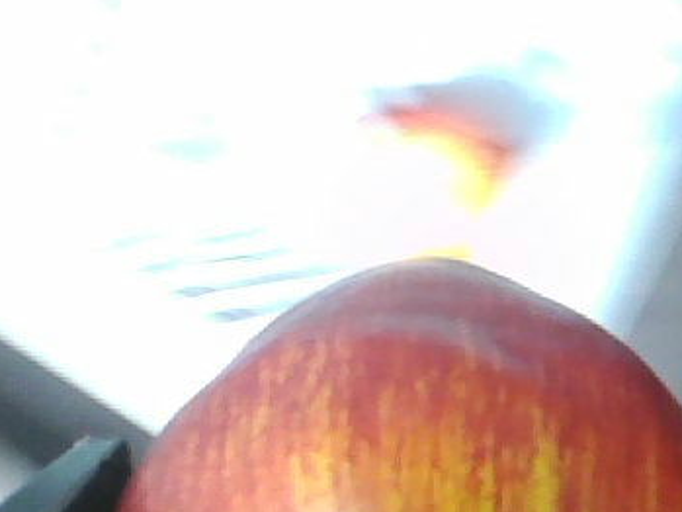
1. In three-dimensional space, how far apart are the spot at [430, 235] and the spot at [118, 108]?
13.7 centimetres
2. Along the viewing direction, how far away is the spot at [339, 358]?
10.2 centimetres
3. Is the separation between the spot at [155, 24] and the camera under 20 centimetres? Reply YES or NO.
NO
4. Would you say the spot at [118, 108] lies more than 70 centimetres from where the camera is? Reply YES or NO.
NO
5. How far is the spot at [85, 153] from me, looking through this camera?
39.4 centimetres
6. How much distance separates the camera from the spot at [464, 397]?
9.6 centimetres
